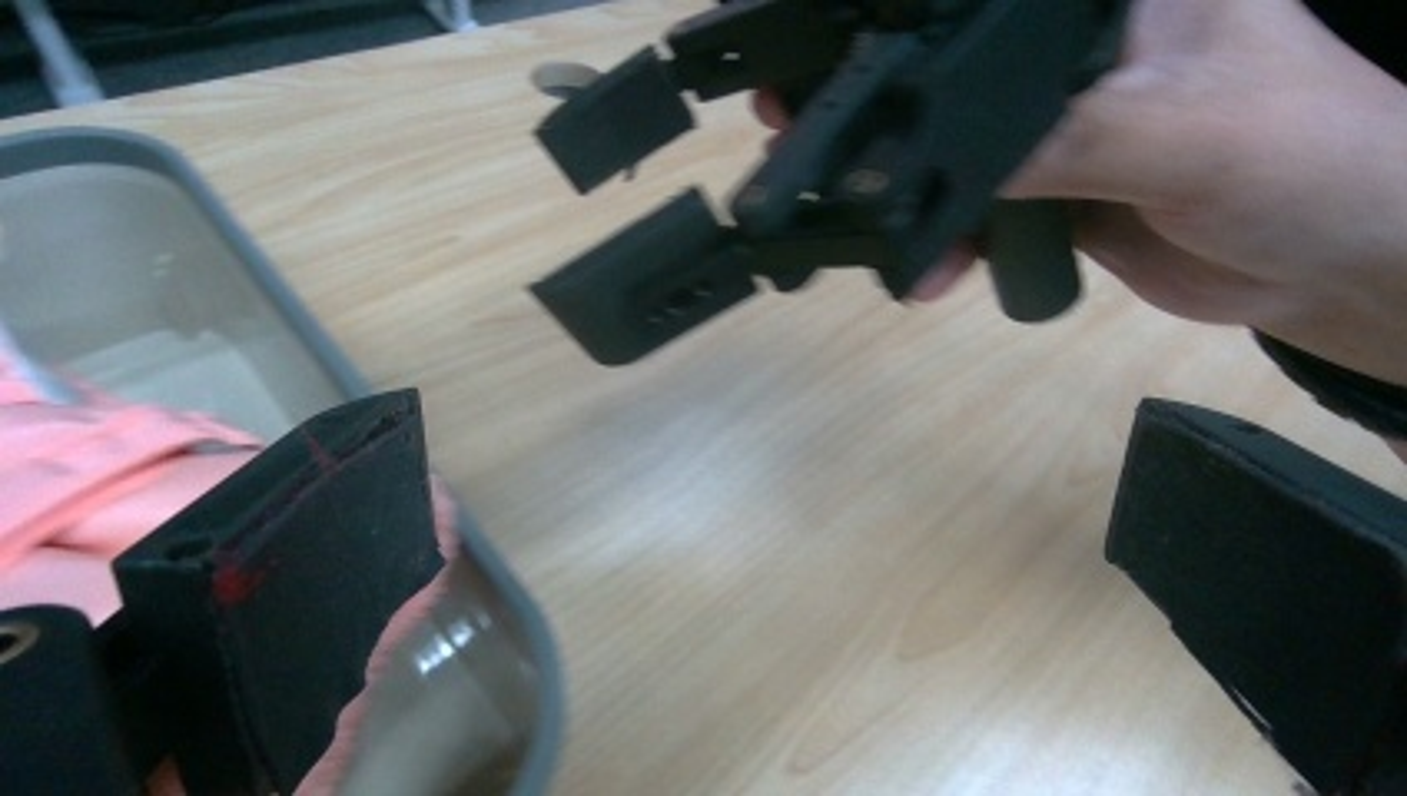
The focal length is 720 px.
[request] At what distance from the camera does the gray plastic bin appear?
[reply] 268 mm
